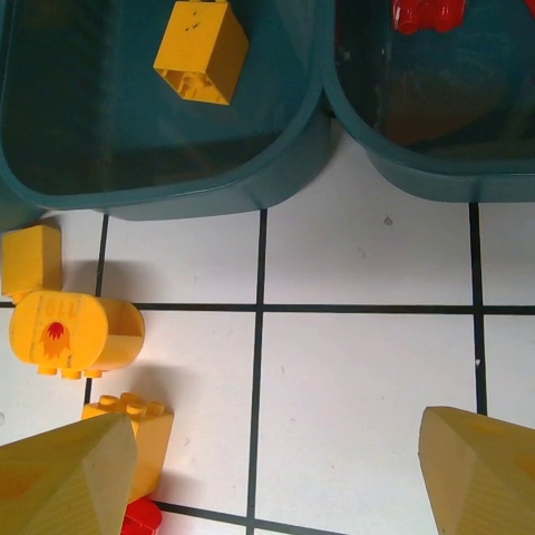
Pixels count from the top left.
Prompt: When the yellow block located at (x=204, y=44) is pulled away from the studded yellow brick located at (x=31, y=250), which side of the yellow block located at (x=204, y=44) goes first, right or left?
Response: right

Prompt: If a tool sweeps the yellow block located at (x=204, y=44) leftward in the camera image, does the yellow block located at (x=204, y=44) get closer to the studded yellow brick located at (x=31, y=250)?
Response: yes

Prompt: Ranking the objects by how close they appear to the image's bottom edge, closest first, does the yellow block located at (x=204, y=44) rank above the studded yellow brick located at (x=31, y=250)?
Response: no

